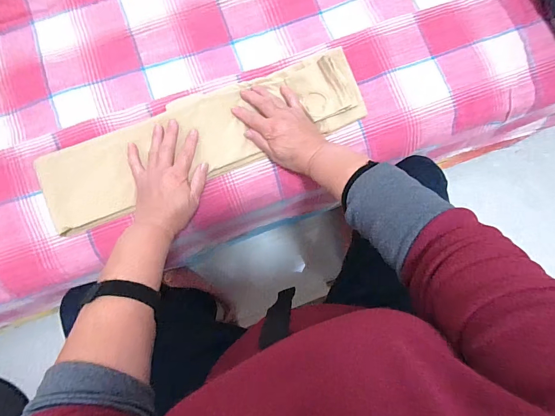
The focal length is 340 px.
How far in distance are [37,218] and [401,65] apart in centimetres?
58.8

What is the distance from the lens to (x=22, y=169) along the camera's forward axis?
0.490 meters

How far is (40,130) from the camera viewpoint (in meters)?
0.492

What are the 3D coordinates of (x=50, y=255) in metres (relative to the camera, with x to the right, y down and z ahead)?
(-0.327, 0.069, 0.485)

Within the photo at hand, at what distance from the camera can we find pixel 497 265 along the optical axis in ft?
0.831

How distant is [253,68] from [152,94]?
15.9 cm

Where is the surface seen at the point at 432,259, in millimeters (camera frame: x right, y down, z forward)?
(135, 45, 294)

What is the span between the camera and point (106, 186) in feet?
1.553

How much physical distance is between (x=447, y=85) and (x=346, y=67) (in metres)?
0.168

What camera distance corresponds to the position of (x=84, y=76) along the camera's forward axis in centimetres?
51.3

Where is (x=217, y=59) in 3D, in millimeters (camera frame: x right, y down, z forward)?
(-93, -232, 524)

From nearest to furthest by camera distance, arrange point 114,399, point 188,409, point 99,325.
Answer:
point 188,409 → point 114,399 → point 99,325

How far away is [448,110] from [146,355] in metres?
0.535

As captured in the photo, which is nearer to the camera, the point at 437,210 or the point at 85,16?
the point at 437,210

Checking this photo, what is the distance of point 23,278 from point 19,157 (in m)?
0.176

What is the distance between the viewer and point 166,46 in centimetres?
52.5

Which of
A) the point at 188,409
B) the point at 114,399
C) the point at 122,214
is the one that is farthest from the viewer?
the point at 122,214

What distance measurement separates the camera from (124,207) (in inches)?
18.96

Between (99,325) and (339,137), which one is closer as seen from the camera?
(99,325)

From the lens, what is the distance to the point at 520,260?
0.846 ft

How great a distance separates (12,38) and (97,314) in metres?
0.484

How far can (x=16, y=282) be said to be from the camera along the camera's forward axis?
1.577 ft
